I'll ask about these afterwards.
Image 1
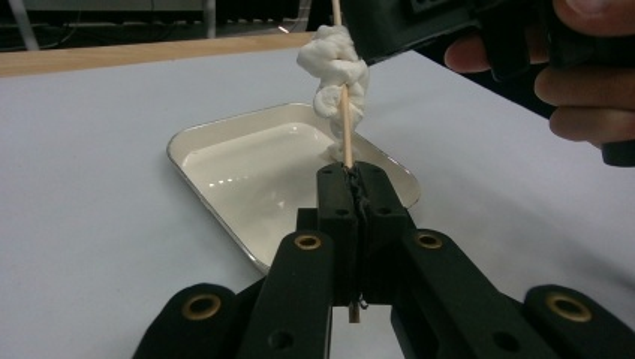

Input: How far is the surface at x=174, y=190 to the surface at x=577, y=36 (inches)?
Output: ~9 in
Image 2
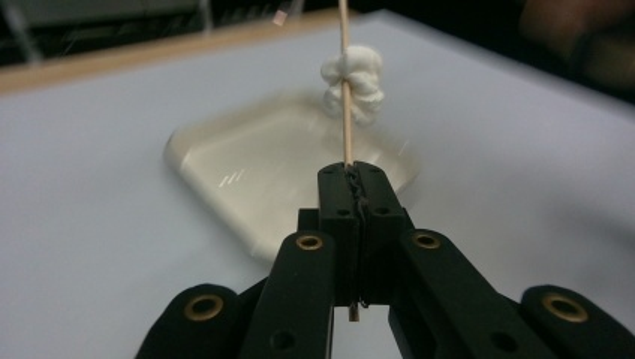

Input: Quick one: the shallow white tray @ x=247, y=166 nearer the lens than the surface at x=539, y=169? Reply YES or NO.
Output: YES
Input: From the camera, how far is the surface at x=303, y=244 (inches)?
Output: ~3 in
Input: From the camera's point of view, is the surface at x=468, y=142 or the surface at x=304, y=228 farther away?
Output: the surface at x=468, y=142
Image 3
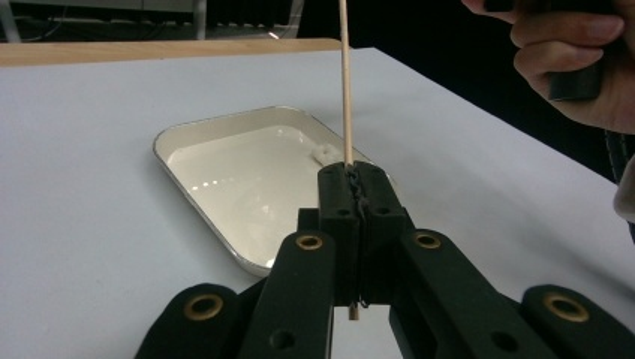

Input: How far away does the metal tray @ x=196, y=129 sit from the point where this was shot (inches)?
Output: ~10 in
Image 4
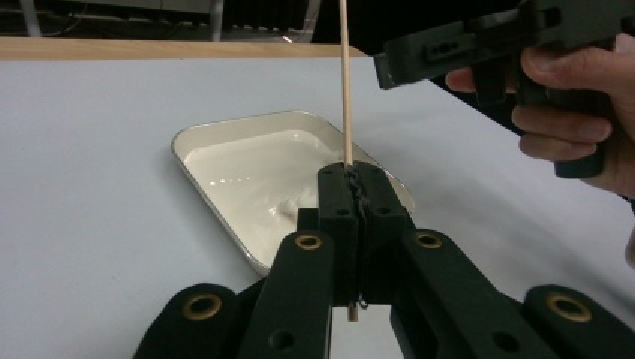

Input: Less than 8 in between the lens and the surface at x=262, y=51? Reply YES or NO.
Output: NO
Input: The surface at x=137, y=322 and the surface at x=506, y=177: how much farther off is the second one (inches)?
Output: ~9 in
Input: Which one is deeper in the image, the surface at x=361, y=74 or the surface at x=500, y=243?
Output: the surface at x=361, y=74
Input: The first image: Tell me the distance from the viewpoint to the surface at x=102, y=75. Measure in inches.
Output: ~12 in
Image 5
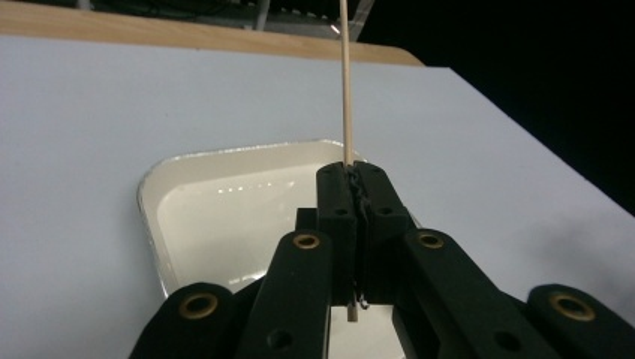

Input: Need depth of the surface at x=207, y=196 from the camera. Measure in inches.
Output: ~7 in
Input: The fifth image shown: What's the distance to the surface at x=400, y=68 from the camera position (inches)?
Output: ~18 in
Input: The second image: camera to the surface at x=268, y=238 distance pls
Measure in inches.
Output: ~8 in
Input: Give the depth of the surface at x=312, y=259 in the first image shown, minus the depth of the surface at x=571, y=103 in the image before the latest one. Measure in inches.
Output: -5 in
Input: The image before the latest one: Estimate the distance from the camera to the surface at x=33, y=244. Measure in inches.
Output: ~7 in
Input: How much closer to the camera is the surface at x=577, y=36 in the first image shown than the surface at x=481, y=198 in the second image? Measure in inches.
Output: 5 in
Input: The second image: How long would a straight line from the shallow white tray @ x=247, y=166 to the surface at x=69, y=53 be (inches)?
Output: ~70 in
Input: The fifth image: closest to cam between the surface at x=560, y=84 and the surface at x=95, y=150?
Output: the surface at x=95, y=150
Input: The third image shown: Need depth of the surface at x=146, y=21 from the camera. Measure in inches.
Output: ~70 in
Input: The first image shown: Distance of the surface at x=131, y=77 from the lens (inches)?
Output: ~13 in
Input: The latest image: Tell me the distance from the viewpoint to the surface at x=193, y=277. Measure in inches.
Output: ~6 in
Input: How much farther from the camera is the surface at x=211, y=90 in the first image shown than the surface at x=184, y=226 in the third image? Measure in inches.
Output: 5 in
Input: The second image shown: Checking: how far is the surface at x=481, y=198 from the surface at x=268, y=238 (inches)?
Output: ~7 in
